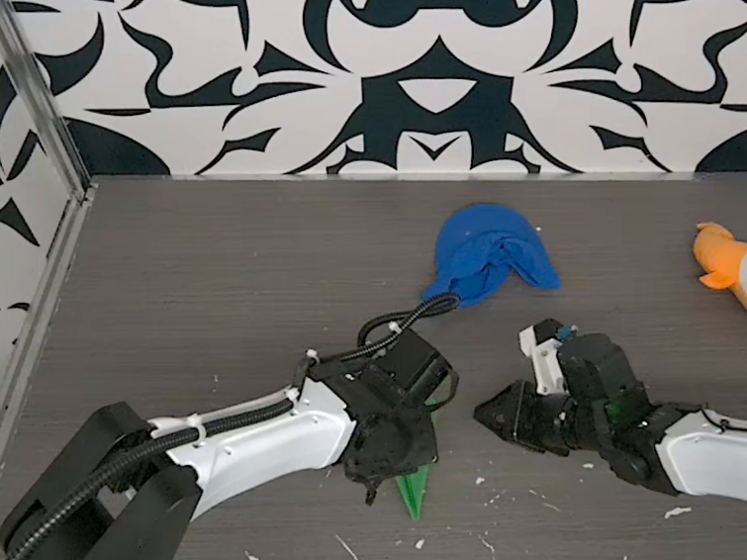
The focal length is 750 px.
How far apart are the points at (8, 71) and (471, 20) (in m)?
0.673
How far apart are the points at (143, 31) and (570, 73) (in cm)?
63.0
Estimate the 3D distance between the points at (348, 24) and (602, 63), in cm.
38.0
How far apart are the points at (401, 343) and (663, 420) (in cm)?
25.4
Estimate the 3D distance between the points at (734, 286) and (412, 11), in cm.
59.6
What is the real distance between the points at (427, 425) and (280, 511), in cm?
21.8
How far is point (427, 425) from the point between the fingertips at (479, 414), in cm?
11.7
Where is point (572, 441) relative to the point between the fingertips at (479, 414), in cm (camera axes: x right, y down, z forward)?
8.4, 0.2, -12.6
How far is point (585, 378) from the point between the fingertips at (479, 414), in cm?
20.5
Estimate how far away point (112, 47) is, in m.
1.096
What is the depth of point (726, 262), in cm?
108.9
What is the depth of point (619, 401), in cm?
72.7
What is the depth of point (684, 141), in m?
1.249
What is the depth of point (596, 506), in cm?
89.1
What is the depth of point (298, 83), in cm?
115.8
